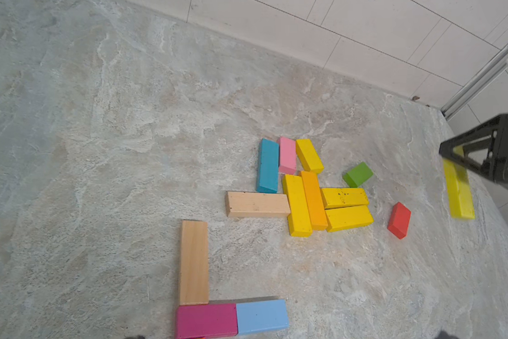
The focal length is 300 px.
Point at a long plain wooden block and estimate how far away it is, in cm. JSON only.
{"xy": [193, 238], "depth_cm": 33.4}
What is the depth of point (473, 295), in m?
0.504
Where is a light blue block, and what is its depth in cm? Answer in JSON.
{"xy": [263, 316], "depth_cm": 32.4}
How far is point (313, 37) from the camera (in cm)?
66.7
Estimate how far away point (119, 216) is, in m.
0.322
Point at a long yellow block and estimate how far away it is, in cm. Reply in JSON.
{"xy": [293, 184], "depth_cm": 44.9}
